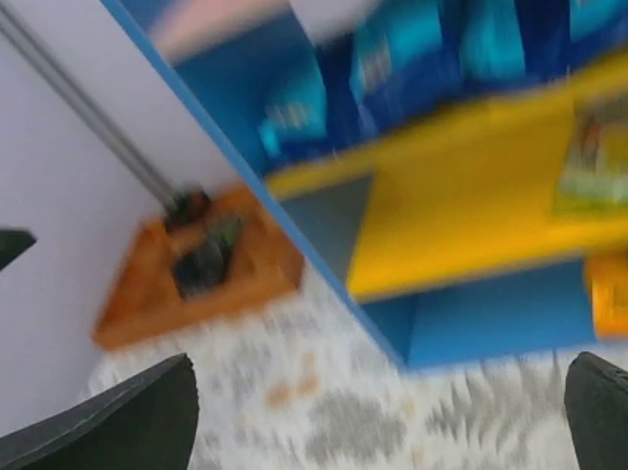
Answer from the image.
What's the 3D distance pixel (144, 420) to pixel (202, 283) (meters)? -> 0.790
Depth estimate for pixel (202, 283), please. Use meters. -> 0.898
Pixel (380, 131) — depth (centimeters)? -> 43.1
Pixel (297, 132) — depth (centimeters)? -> 48.4
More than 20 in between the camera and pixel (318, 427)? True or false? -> true
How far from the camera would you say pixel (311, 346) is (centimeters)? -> 77.5
